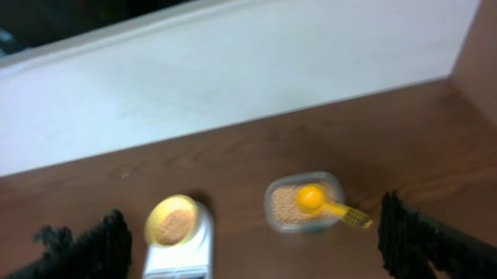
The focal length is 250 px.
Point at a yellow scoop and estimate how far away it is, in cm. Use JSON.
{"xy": [313, 202], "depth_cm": 53.8}
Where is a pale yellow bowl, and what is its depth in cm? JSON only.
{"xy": [180, 201], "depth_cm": 60.5}
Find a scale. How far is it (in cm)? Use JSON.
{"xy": [182, 262], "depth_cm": 56.8}
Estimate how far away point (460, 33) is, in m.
0.638
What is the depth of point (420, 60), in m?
0.690
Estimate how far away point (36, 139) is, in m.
0.806
